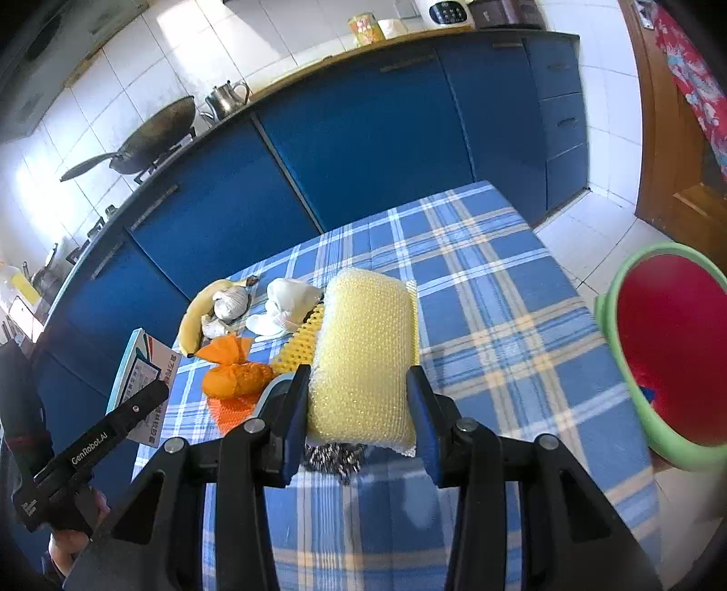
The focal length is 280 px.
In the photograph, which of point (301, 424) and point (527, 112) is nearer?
point (301, 424)

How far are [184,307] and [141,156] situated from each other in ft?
1.45

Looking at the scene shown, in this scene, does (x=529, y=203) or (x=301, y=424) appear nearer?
(x=301, y=424)

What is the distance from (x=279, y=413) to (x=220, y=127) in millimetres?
579

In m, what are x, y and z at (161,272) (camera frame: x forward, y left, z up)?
(0.547, 0.486, 0.068)

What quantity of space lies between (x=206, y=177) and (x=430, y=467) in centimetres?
61.6

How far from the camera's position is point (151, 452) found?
252mm

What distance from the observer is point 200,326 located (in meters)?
0.37

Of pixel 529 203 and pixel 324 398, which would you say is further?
pixel 529 203

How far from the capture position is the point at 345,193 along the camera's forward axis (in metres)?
0.62

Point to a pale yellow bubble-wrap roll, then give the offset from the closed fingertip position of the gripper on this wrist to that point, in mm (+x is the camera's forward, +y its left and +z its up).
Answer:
[366, 359], offset (-16, -1, 12)

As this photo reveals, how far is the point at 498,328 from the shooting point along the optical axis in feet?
0.66

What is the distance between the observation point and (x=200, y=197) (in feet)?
1.63

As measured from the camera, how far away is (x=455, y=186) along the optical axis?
0.71 m

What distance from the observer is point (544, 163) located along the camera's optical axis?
774 mm

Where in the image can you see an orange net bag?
[234, 375]

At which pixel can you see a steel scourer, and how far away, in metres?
(334, 457), 0.167 metres

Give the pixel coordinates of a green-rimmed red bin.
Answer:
[673, 350]

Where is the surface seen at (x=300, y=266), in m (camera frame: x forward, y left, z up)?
(0.376, 0.084, 0.047)

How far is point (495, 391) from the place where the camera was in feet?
0.56

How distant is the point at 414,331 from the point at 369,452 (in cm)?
10.4
